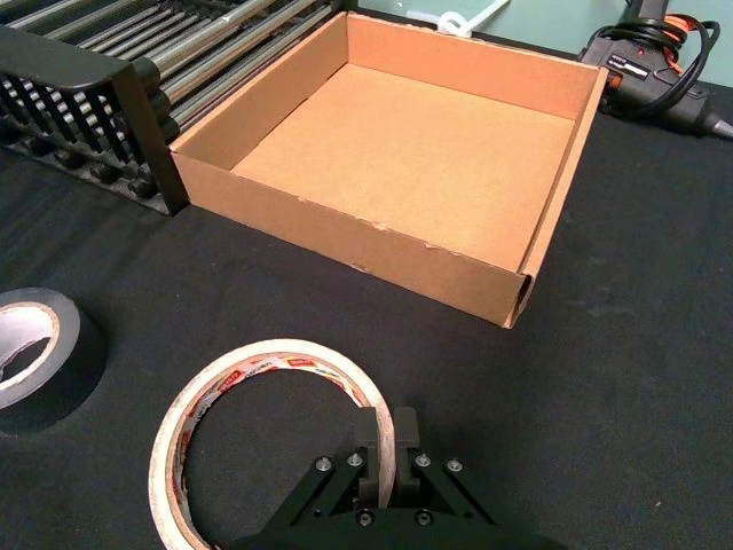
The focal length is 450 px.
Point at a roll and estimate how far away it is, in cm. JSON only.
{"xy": [52, 386], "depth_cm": 17.5}
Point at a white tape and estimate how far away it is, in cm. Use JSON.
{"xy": [253, 360], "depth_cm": 19.4}
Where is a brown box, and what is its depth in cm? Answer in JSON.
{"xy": [410, 154], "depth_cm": 29.6}
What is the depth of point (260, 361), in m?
0.195
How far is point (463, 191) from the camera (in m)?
0.273
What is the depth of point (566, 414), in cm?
18.7
